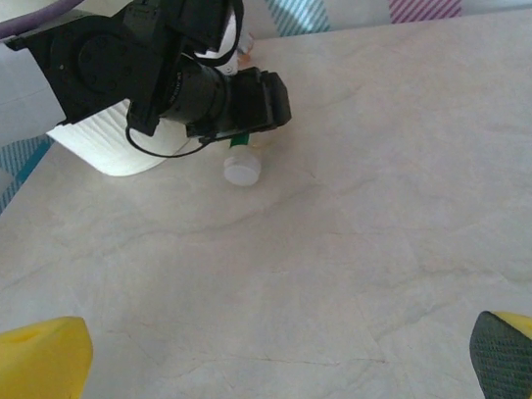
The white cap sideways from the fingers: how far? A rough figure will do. 4cm left
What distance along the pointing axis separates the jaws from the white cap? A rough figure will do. approximately 32cm
